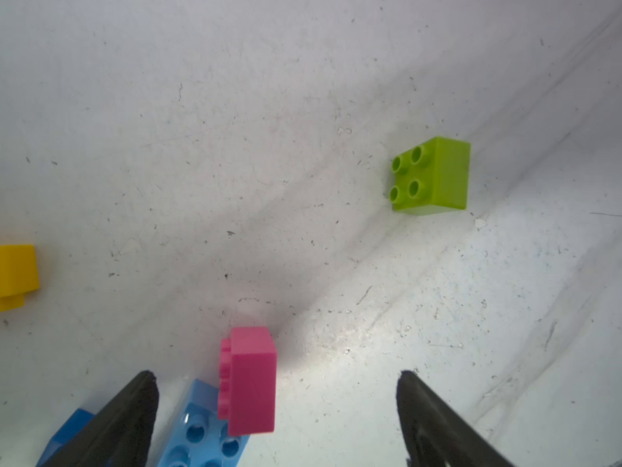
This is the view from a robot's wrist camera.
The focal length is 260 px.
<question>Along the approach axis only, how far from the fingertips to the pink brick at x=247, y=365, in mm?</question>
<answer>I'd say 10mm.</answer>
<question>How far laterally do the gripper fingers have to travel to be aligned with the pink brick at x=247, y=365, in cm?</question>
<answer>Best guess: 1.1cm left.</answer>
